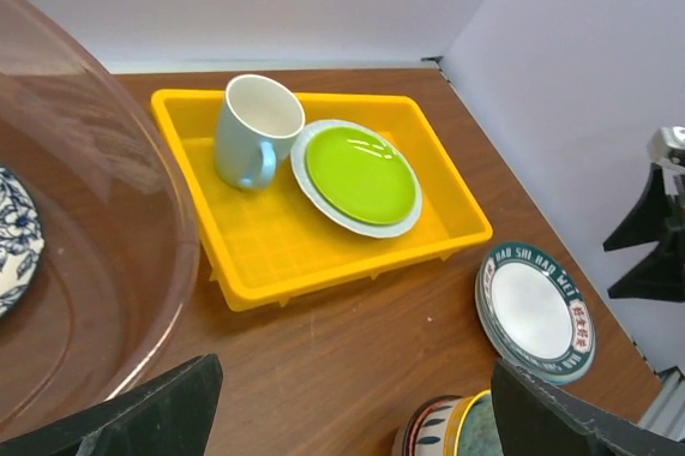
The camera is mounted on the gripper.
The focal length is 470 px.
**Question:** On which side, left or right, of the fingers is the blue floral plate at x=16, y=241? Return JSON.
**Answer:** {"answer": "left"}

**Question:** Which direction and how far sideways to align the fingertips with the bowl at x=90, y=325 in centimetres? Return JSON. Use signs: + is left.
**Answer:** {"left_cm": 23.8}

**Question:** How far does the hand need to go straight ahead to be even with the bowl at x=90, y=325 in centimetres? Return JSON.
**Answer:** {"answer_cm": 16.1}

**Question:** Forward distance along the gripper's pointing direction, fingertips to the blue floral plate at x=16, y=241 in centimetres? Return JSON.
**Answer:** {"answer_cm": 20.6}

